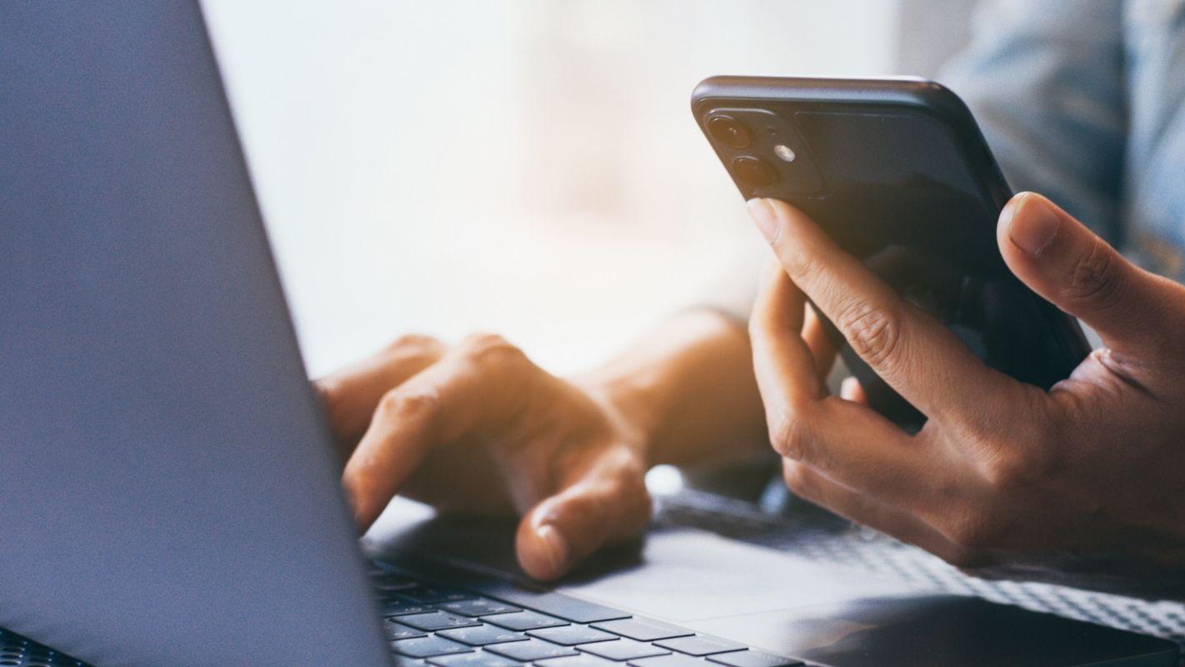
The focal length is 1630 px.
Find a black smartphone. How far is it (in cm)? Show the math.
Pixel: (893, 208)
Edges: (714, 77), (1069, 372)
Span in pixels = √((1069 - 714)² + (372 - 77)²) = 462 px
Actual span ≈ 13.8 cm
Distance from the camera = focal length · actual span / span in pixels = 1630 · 13.8 / 462 = 48.7 cm
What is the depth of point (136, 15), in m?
0.36
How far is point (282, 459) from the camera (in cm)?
36.1
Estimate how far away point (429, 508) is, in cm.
61.9
